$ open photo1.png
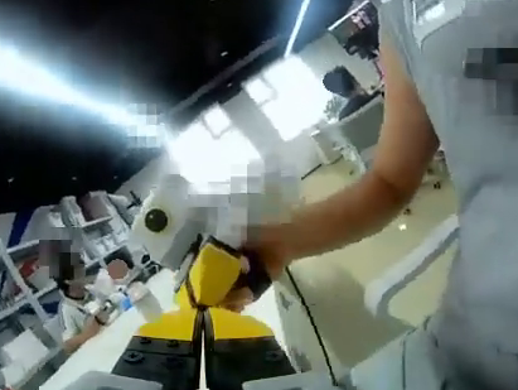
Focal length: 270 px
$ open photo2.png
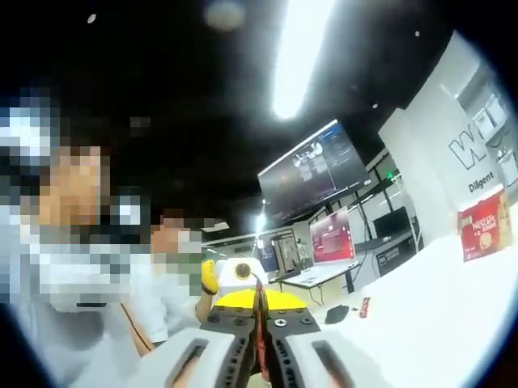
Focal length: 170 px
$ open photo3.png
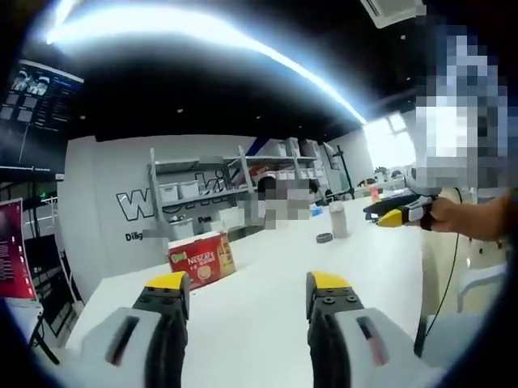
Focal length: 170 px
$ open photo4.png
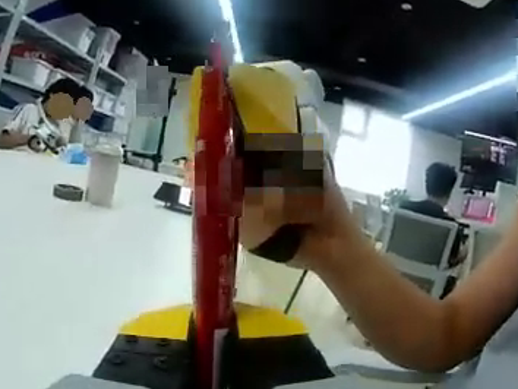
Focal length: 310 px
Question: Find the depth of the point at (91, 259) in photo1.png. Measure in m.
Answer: approximately 3.19 m

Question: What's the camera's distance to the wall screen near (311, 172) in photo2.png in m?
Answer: approximately 0.80 m

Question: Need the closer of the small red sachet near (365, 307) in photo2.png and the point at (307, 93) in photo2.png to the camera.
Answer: the small red sachet near (365, 307) in photo2.png

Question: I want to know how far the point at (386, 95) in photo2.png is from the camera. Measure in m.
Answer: approximately 1.59 m

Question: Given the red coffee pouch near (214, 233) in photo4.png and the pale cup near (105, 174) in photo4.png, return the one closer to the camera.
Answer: the red coffee pouch

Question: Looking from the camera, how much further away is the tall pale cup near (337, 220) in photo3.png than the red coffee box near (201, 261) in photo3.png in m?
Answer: approximately 0.14 m

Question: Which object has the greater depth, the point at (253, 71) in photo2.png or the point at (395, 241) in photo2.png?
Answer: the point at (395, 241) in photo2.png

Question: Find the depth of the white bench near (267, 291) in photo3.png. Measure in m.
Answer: approximately 0.44 m

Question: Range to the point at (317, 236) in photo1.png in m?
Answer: approximately 0.32 m

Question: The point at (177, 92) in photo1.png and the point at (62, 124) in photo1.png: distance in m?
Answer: approximately 1.97 m

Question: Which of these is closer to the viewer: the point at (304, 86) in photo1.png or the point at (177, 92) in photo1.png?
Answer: the point at (177, 92) in photo1.png

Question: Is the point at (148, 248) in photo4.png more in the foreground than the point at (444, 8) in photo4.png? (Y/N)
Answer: Y

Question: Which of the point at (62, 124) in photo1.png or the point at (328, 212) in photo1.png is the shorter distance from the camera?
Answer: the point at (328, 212) in photo1.png

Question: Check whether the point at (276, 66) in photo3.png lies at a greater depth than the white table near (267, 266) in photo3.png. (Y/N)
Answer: Y

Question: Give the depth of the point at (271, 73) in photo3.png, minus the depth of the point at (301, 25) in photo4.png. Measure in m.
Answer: -1.05 m

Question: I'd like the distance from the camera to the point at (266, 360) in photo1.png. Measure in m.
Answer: approximately 0.07 m

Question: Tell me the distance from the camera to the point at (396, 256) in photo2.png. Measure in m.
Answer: approximately 1.79 m

